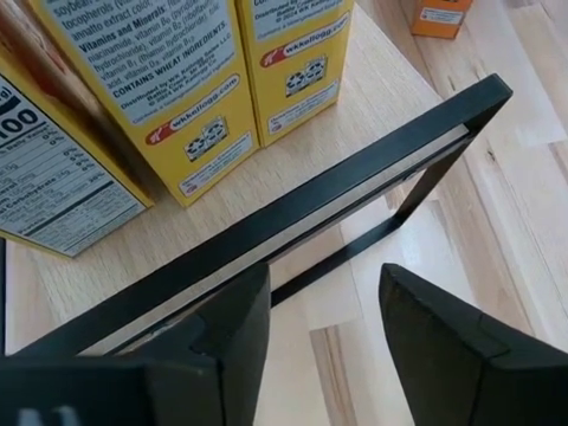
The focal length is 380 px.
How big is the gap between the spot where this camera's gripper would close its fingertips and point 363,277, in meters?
0.207

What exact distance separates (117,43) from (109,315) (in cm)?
8.1

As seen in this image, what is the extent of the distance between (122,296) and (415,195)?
0.202 metres

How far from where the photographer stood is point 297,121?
0.554 ft

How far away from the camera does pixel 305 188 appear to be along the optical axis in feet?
0.436

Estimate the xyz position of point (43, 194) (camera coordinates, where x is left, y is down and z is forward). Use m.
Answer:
(0.075, -0.006, 0.121)

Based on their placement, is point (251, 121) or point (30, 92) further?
point (251, 121)

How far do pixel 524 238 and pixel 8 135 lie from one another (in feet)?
1.131

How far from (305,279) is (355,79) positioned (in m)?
0.170

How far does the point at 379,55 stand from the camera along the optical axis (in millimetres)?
188

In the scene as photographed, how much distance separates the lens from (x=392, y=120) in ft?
0.579

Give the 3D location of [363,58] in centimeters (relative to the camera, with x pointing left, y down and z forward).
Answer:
(-3.9, -7.5, 18.8)

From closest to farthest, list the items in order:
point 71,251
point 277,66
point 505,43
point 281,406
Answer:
point 277,66
point 71,251
point 281,406
point 505,43

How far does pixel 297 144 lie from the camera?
0.574ft

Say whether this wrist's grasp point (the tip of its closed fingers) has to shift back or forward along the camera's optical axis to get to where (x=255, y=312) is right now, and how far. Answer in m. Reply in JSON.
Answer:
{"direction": "back", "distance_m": 0.025}

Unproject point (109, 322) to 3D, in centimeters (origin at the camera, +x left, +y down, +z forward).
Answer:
(5.5, 3.4, 12.1)

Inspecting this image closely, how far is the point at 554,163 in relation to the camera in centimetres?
33.0

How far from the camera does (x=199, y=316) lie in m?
0.072

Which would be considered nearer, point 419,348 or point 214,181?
point 419,348

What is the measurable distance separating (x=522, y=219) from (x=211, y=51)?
30.9cm

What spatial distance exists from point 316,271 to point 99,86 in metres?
0.241

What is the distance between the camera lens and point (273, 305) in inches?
11.86

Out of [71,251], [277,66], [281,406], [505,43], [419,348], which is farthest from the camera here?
[505,43]

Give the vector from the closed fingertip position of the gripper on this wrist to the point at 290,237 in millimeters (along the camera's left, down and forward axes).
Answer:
(10, -10, 46)

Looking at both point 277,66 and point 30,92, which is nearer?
point 30,92

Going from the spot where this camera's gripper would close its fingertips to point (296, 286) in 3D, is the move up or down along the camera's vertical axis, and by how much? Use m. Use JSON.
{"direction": "down", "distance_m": 0.039}

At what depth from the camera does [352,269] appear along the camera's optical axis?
309 millimetres
